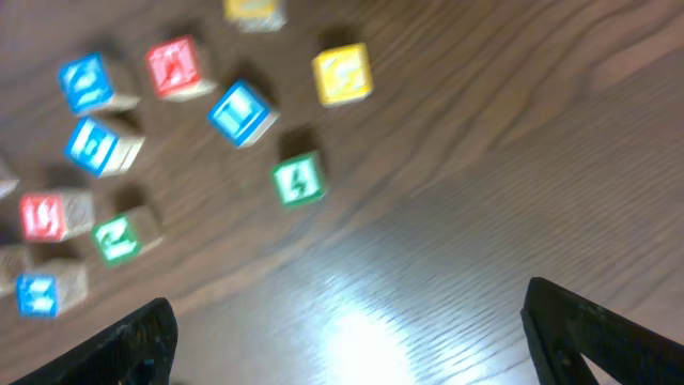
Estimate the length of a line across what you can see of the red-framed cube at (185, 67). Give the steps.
Real size ≈ 3.7 cm
Edges: (152, 79), (206, 61)
Size in the image = √((206 - 152)² + (79 - 61)²) = 57 px
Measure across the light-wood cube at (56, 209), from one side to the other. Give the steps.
Real size ≈ 3.7 cm
Edges: (54, 189), (61, 240)
Size in the image = √((61 - 54)² + (240 - 189)²) = 51 px
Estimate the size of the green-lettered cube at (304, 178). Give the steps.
Real size ≈ 3.2 cm
Edges: (276, 187), (321, 174)
Size in the image = √((321 - 276)² + (187 - 174)²) = 47 px
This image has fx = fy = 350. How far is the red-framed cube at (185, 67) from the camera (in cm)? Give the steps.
Distance = focal length × real size / size in the image = 350 × 3.7 / 57 = 22.7 cm
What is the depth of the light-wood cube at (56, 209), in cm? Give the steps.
Distance = focal length × real size / size in the image = 350 × 3.7 / 51 = 25.4 cm
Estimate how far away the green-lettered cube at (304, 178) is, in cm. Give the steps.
Distance = focal length × real size / size in the image = 350 × 3.2 / 47 = 23.8 cm
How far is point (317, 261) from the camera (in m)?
0.28
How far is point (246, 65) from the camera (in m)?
0.25
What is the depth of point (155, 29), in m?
0.25
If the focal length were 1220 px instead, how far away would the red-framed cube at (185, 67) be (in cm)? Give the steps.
Distance = focal length × real size / size in the image = 1220 × 3.7 / 57 = 79.2 cm
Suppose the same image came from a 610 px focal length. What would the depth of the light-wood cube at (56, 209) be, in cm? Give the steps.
Distance = focal length × real size / size in the image = 610 × 3.7 / 51 = 44.3 cm
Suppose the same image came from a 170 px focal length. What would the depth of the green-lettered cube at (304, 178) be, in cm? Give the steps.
Distance = focal length × real size / size in the image = 170 × 3.2 / 47 = 11.6 cm
